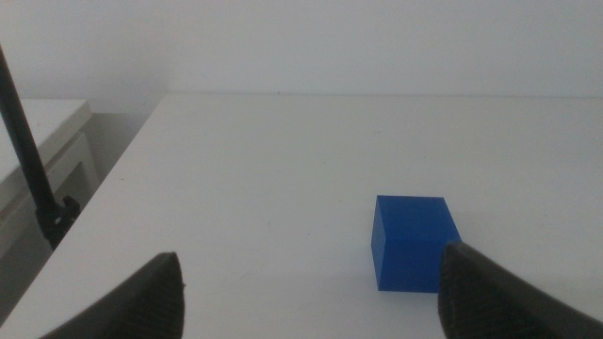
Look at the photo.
forward reach from the gripper tips to the dark pole at (28,155) = 0.285 m.
sideways move to the dark pole at (28,155) = 0.262 m left.
